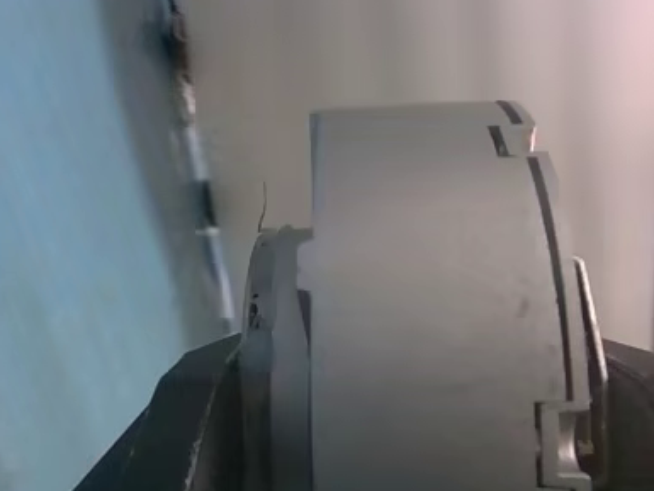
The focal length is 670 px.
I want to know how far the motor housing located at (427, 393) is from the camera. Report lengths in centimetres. 7.4 cm.
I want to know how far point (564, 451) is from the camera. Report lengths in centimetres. 7.3 cm.
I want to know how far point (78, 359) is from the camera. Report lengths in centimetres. 27.7 cm.
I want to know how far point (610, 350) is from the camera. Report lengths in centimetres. 8.4 cm.
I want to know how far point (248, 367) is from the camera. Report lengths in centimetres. 8.6 cm.
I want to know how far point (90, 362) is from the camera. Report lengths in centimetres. 29.2 cm.
